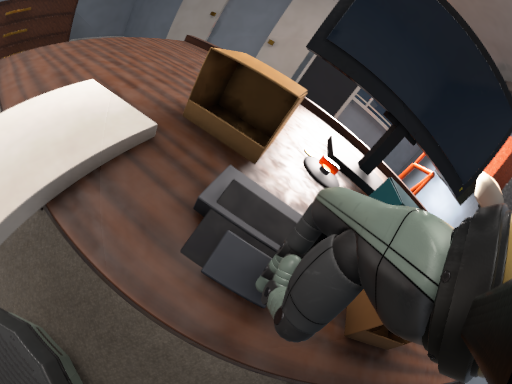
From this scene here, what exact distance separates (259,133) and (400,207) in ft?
1.42

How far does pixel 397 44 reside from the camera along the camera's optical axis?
38.0cm

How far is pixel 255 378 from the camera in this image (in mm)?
646

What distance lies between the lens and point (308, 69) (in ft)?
7.64

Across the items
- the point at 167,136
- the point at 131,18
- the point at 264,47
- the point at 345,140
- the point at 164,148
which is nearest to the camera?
the point at 164,148

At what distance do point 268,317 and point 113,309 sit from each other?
0.81m

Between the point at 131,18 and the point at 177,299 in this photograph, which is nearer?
the point at 177,299

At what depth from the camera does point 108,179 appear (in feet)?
0.64

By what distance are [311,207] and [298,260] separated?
4.3 cm

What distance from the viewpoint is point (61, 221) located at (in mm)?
132

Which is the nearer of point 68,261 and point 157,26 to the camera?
point 68,261

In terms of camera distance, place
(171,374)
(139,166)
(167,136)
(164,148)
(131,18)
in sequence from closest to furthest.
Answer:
1. (139,166)
2. (164,148)
3. (167,136)
4. (171,374)
5. (131,18)

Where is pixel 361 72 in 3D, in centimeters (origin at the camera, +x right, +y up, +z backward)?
(33.2, 37.7, -48.6)

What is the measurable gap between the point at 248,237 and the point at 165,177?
0.441 feet

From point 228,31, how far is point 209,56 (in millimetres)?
3125

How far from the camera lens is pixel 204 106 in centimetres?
41.9

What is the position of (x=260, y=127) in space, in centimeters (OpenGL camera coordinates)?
(1.1, 16.1, -47.9)

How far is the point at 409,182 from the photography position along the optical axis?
230.3cm

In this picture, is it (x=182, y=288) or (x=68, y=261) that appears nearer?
(x=182, y=288)

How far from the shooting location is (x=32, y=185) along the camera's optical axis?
0.11 metres

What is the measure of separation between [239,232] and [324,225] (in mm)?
124

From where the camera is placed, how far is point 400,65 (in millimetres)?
414

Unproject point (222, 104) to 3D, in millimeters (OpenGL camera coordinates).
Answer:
(-87, 226, -475)
